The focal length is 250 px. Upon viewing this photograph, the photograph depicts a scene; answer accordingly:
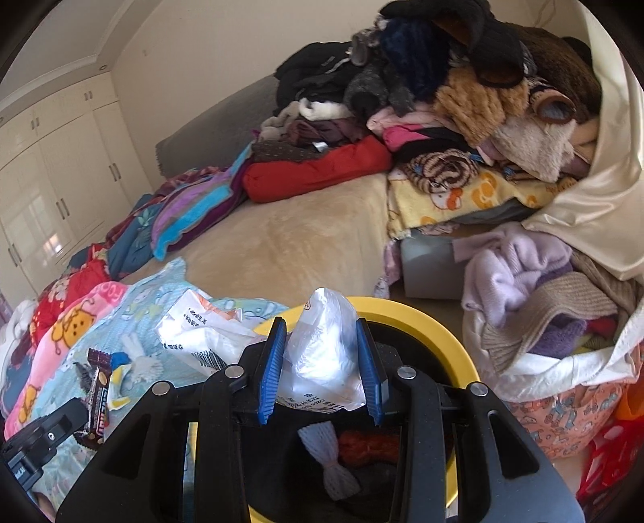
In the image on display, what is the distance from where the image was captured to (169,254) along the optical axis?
0.746 meters

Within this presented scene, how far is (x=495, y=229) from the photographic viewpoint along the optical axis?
533mm

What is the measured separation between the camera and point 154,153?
7.059ft

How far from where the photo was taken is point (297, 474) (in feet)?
0.860

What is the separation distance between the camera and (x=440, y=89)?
0.474 meters

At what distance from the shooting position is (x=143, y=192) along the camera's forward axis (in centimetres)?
242.1

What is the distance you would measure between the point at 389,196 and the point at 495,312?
52.1cm

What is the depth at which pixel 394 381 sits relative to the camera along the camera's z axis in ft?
0.239

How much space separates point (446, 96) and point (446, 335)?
1.986 ft

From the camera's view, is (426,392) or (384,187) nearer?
(426,392)

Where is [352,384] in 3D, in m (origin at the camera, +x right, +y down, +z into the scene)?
(0.015, 0.054, 0.102)

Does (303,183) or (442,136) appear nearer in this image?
(442,136)

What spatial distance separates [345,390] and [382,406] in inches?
1.58

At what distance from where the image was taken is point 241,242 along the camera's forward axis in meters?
0.610

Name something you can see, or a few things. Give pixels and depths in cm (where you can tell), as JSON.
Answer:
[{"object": "brown wrapper", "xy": [98, 390]}, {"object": "bin", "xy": [442, 334], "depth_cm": 20.4}, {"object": "white tassel", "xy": [329, 462], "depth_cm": 27.5}, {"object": "white bag", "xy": [322, 354], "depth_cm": 9.7}]

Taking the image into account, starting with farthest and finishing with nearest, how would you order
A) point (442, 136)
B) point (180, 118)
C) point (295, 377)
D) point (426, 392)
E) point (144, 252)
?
point (180, 118)
point (144, 252)
point (442, 136)
point (295, 377)
point (426, 392)

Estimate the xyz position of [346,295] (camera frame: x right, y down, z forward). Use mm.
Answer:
(57, 66, 524)

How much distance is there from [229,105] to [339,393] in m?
1.821
